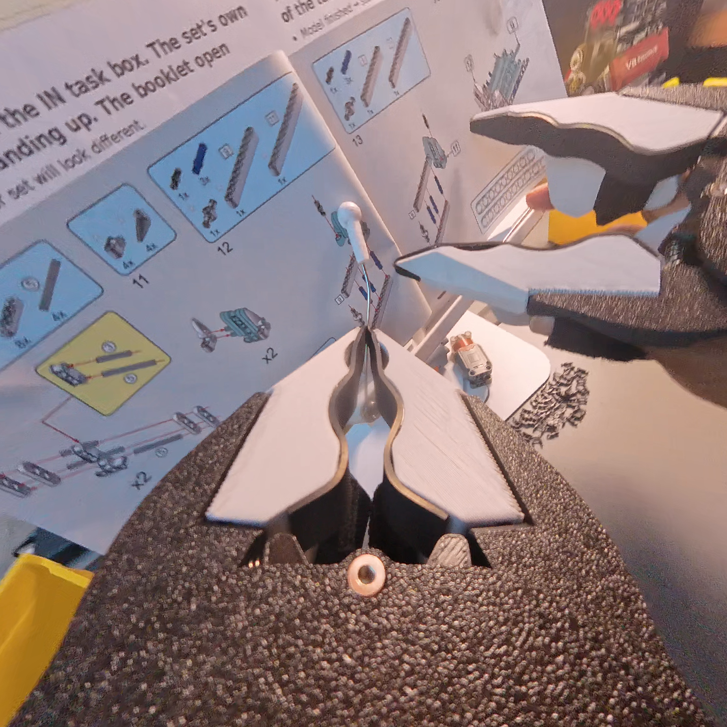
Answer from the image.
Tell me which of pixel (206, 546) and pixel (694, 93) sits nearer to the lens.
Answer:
pixel (206, 546)
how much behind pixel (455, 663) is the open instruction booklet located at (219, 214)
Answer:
approx. 7.7 cm
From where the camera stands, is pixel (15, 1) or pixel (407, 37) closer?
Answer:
pixel (15, 1)
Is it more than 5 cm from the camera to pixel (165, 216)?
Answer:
yes
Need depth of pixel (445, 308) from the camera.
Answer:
approx. 18.8 cm
